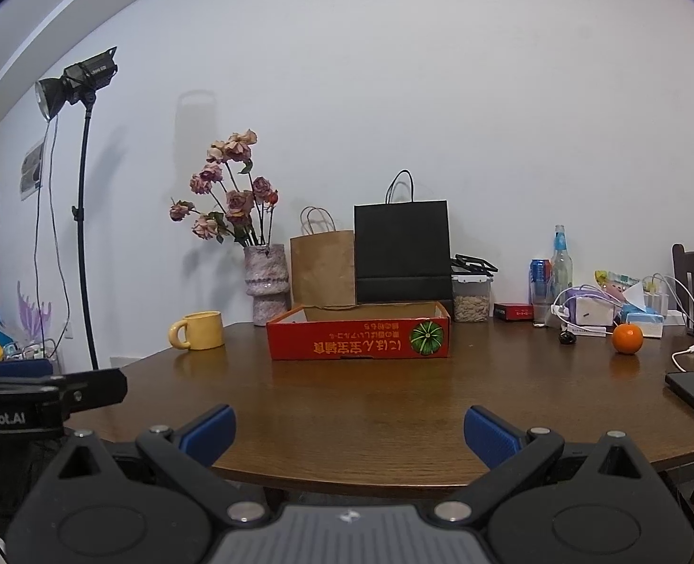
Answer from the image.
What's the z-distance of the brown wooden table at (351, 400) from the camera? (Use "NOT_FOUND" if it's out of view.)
The distance from the camera to the brown wooden table at (351, 400) is 425 millimetres.
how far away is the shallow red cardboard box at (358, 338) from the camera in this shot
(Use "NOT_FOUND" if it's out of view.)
The shallow red cardboard box at (358, 338) appears at a camera distance of 604 millimetres.
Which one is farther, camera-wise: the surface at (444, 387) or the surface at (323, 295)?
Of the surface at (444, 387) and the surface at (323, 295), the more distant from the viewpoint is the surface at (323, 295).
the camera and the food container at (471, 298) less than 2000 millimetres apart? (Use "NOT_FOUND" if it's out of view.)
yes
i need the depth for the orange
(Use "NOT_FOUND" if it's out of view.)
The orange lies at roughly 479 millimetres from the camera.
